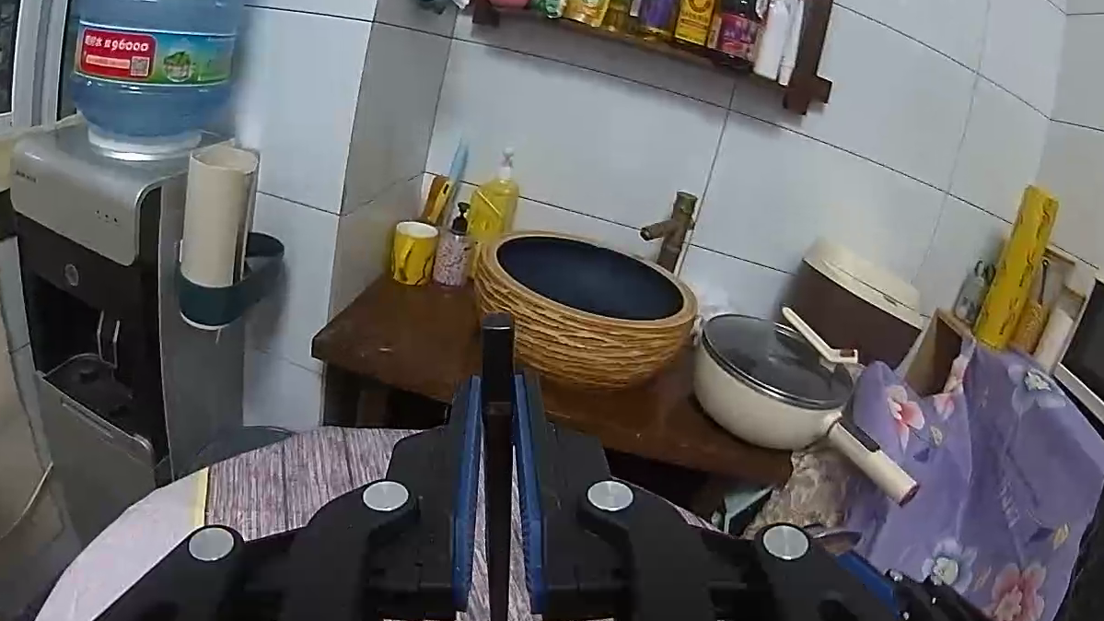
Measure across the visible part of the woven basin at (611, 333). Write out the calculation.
Real size: about 34.8 cm
Edges: (474, 276), (682, 347)
Apparent size = sqrt((682 - 474)^2 + (347 - 276)^2) = 220 px
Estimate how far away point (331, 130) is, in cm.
81.3
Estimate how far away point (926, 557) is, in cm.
69.6
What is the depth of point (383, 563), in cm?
6.6
